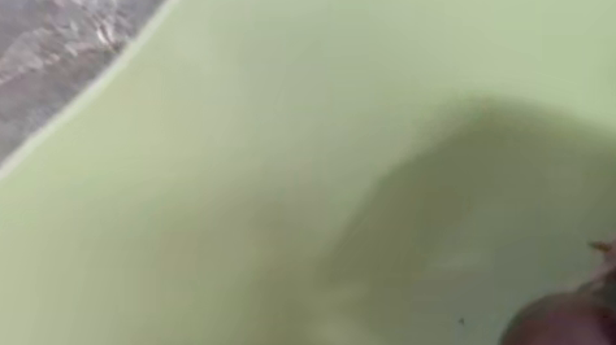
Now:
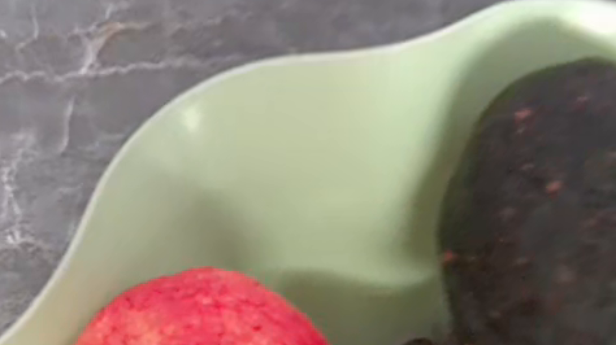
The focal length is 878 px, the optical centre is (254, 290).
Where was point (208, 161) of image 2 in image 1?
out of view
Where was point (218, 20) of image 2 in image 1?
out of view
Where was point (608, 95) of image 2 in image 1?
out of view
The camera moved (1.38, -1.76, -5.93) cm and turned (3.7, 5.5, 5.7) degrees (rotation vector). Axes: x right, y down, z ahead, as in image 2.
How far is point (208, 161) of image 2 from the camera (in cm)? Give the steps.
Match in image 1: out of view, so can't triangulate
Depth by eye ~ 16.5 cm
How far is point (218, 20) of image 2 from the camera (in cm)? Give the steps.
Match in image 1: out of view, so can't triangulate
Depth by eye ~ 22.3 cm
